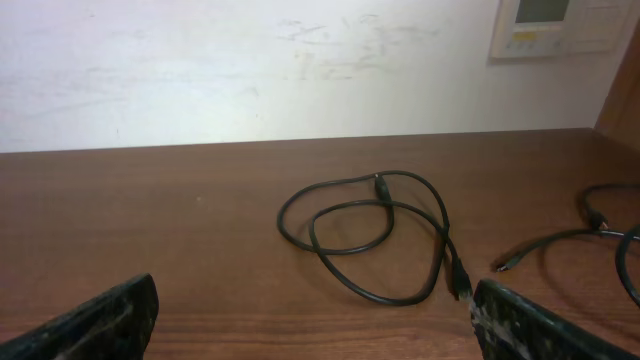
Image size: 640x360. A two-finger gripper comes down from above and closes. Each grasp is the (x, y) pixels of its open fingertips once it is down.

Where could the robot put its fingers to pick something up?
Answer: [[432, 222], [456, 222]]

